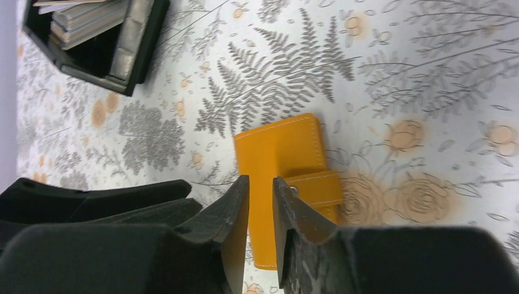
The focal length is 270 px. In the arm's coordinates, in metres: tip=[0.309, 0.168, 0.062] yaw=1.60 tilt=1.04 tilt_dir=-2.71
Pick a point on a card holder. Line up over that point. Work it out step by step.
Card holder: at (280, 148)
Where the gripper would land: (295, 177)
Error right in the image: about -0.011 m
Error up in the image: about 0.020 m
Image right, in the arm's axes = (cos(yaw), sin(yaw)) = (cos(1.60), sin(1.60)) = (-0.029, 1.000)
Image up, in the arm's axes = (-sin(yaw), cos(yaw)) = (-1.000, -0.029)
Move = error right * image right + error up * image up = -0.011 * (-0.029, 1.000) + 0.020 * (-1.000, -0.029) = (-0.020, -0.012) m
Goal = tip + move = (0.309, 0.168) + (-0.020, -0.012) = (0.289, 0.156) m
Distance to move = sqrt((-0.020)^2 + (-0.012)^2) = 0.023 m
Lined up before moving (within 0.02 m)? 0.023 >= 0.02, so no
